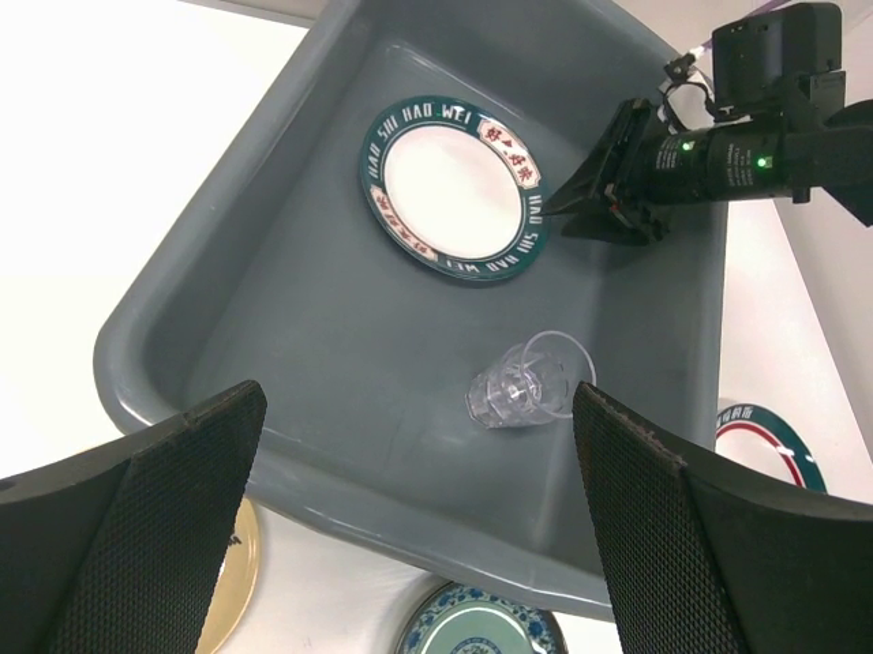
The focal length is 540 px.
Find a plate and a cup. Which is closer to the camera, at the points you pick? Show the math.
Plate: pixel (453, 188), depth ≈ 52.4 cm
Cup: pixel (529, 382), depth ≈ 40.5 cm
Comparison: 40.5 < 52.4
Answer: cup
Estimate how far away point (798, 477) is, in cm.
59.7
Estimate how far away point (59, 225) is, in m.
0.378
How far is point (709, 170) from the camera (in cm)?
38.9
